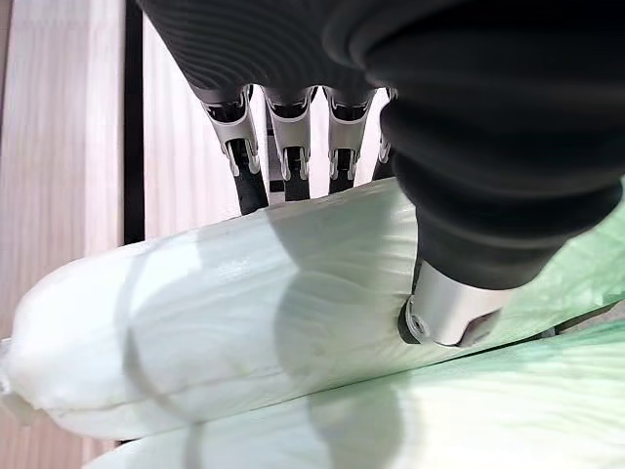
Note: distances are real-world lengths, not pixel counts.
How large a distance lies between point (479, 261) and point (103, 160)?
0.190 m

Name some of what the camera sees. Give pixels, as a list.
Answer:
- napa cabbage (245, 323)

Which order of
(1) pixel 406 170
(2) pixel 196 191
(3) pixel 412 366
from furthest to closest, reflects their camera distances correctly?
(2) pixel 196 191
(3) pixel 412 366
(1) pixel 406 170

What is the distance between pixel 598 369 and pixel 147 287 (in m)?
0.187

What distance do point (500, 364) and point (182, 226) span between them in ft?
0.562

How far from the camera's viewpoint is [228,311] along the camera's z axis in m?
0.105

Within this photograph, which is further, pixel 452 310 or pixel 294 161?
pixel 294 161

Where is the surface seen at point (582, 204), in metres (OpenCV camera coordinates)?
(0.043, -0.008, 0.050)

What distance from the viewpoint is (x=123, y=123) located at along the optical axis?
0.170m

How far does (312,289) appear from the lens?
102 mm

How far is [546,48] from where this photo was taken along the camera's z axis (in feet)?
0.121

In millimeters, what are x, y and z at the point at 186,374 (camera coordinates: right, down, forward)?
(-43, 40, 100)

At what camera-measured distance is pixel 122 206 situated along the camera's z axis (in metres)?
0.168

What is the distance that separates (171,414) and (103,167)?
0.134 metres

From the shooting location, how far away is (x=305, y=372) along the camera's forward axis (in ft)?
0.364

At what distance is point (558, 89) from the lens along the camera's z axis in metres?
0.038

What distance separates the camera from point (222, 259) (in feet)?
0.360

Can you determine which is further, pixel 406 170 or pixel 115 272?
pixel 115 272
